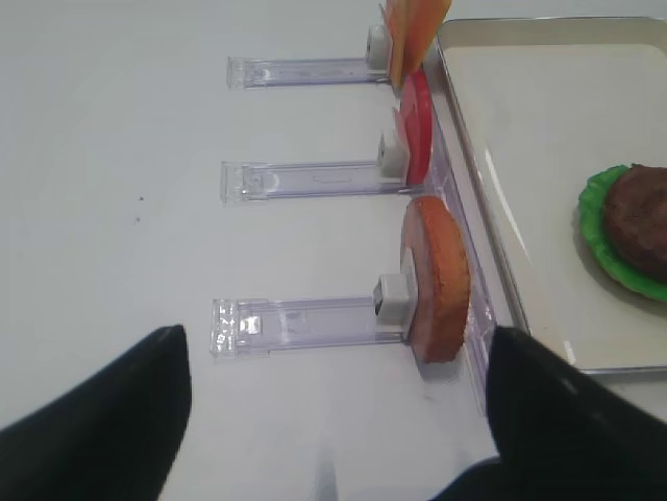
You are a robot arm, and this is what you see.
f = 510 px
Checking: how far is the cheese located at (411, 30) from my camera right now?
43.6 cm

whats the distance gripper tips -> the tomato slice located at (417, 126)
26.6 cm

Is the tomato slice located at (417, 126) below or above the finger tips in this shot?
Above

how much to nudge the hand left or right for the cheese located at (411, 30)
Right 6.8 cm

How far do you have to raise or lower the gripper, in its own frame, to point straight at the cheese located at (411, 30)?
Up 6.7 cm

